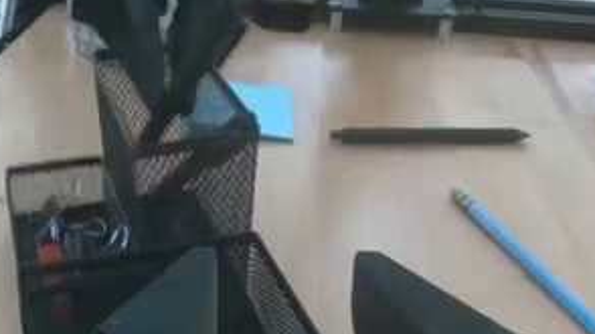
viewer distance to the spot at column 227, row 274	28.7 cm
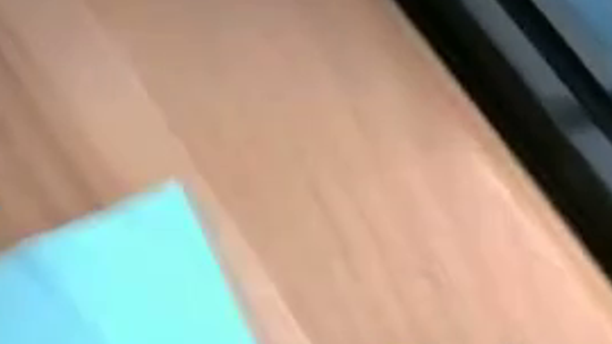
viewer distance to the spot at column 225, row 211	11.5 cm
